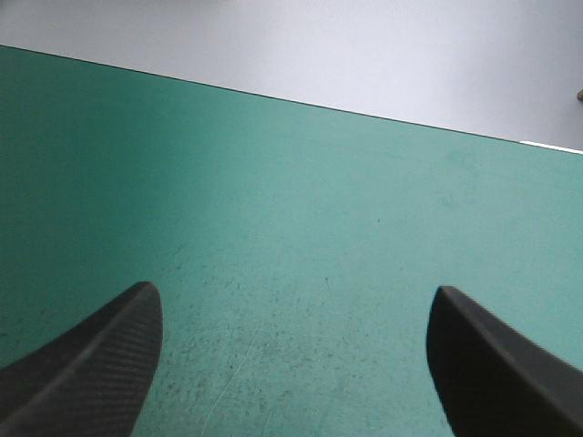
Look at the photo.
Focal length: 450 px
From where the picture was taken, the spot at pixel <494, 400> is about 8.8 cm away.
Of the spot at pixel <189, 391> and the spot at pixel <532, 158>, the one with the larger depth is the spot at pixel <532, 158>.
The Euclidean distance from the spot at pixel <562, 257> to the spot at pixel <477, 177> measures 11.6 cm.
The spot at pixel <477, 177> lies at roughly 50.9 cm from the camera.
The estimated depth of the spot at pixel <306, 162> from the camera is 50.5 cm.
The spot at pixel <289, 217> lies at roughly 46.9 cm from the camera.
